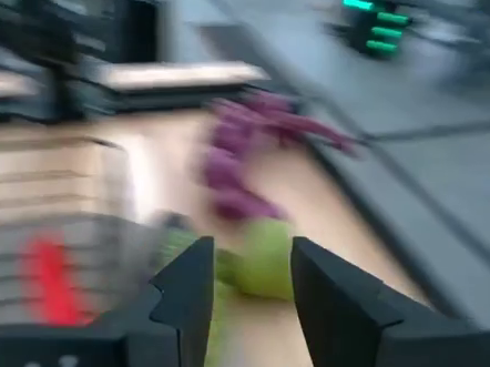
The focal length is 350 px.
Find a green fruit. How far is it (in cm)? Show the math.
Pixel: (263, 273)
Endpoints: (263, 218), (263, 296)
Apparent size = 296 - 218 = 78 px
Physical size ≈ 7.7 cm
Depth = focal length · physical size / apparent size = 350 · 7.7 / 78 = 34.6 cm
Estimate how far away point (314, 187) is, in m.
0.52
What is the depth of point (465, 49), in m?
3.11
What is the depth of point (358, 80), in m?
3.20
